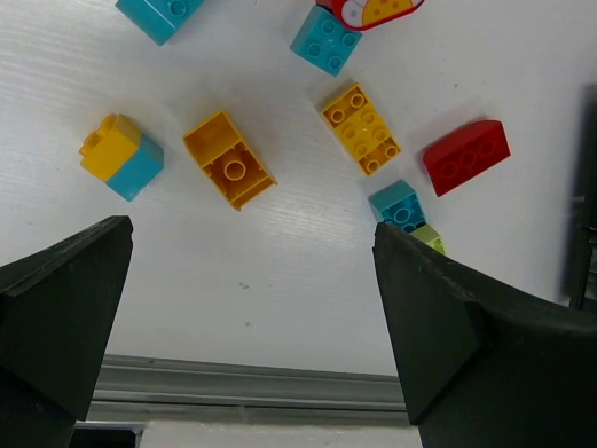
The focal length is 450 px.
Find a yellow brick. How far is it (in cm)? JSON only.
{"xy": [109, 147], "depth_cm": 26.6}
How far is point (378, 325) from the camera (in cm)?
41.4
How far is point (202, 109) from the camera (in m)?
0.299
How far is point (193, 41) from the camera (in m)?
0.280
